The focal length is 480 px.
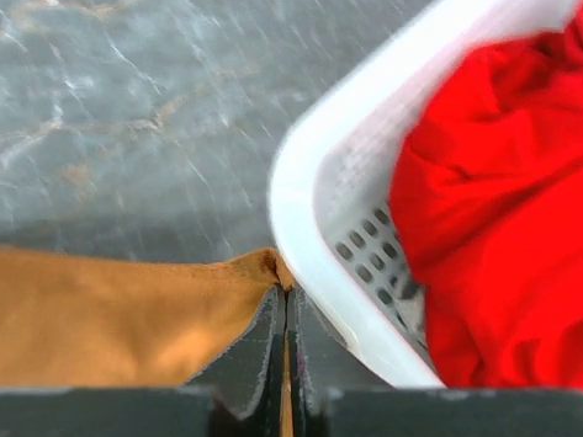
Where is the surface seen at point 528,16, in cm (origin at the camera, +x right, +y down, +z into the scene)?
(10.7, -9.2, 22.0)

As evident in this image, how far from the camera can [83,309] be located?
0.707 ft

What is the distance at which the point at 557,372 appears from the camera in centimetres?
19.4

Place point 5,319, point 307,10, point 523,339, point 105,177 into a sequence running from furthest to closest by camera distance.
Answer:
1. point 307,10
2. point 105,177
3. point 5,319
4. point 523,339

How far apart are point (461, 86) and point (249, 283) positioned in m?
0.127

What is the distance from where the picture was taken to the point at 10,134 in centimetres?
23.2

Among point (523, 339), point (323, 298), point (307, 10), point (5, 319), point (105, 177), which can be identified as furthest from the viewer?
point (307, 10)

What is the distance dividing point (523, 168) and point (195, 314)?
0.156 metres

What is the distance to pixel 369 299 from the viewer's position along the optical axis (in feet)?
0.481

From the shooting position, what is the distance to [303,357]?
9.2cm

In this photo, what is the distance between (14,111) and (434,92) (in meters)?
0.198

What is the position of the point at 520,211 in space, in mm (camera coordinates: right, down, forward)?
(94, -3, 196)

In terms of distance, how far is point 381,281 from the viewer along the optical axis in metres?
0.242

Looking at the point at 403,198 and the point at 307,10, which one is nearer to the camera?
the point at 403,198

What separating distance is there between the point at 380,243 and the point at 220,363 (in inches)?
6.71

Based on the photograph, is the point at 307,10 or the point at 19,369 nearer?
the point at 19,369

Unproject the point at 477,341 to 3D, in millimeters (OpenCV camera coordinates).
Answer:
(78, 52, 199)

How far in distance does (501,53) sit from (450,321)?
121 mm

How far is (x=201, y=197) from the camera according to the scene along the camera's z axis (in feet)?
0.811

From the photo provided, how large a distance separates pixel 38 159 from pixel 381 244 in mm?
175

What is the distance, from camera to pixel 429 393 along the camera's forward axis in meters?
0.034

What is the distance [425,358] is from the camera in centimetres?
23.1

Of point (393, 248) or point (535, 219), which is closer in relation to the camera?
point (535, 219)
